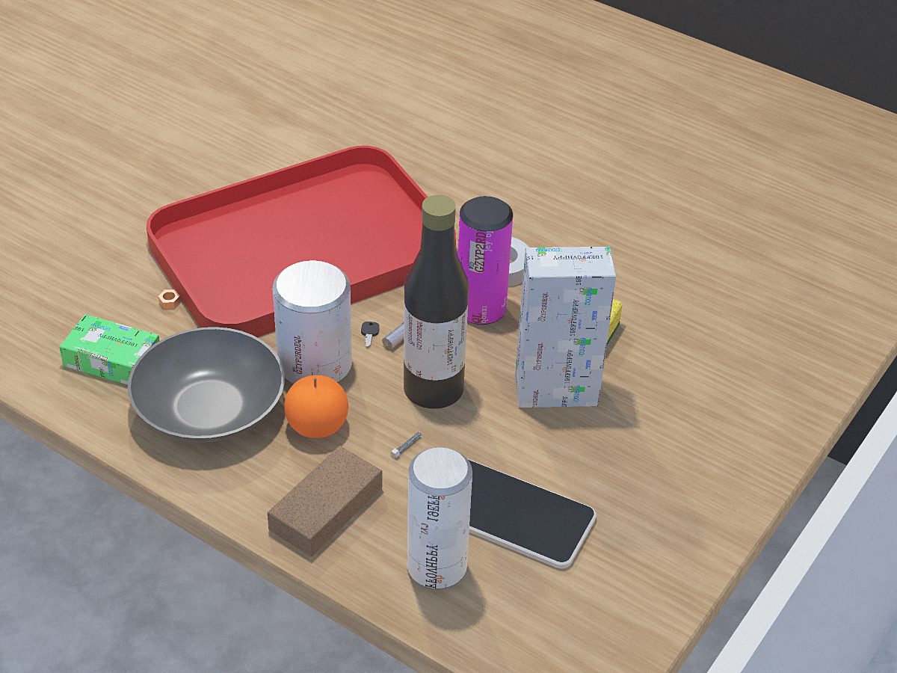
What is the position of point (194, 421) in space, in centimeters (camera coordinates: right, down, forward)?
(-24.4, 8.2, 148.0)

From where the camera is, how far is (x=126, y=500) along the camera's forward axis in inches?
86.27

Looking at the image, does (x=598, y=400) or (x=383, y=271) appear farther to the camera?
(x=383, y=271)

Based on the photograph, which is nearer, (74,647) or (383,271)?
(383,271)

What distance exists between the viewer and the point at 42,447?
7.413 ft

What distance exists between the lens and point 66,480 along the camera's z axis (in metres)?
2.21

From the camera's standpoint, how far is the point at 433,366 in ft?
4.81

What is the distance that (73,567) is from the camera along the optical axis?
6.900ft

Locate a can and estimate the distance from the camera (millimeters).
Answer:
[313, 321], 1453 millimeters

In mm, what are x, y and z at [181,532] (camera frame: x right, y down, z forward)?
(-374, 275, 2152)

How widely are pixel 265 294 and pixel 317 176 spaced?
0.680ft

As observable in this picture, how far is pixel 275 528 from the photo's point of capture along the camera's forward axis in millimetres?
1381

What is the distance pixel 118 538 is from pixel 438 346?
0.87 meters

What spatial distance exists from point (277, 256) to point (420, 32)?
0.47 meters

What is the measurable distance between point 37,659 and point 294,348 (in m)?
0.76

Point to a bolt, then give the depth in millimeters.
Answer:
(405, 445), 1463 millimeters

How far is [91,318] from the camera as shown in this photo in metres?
1.54

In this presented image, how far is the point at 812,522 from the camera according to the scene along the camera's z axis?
1229 millimetres

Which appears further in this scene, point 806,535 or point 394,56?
point 394,56
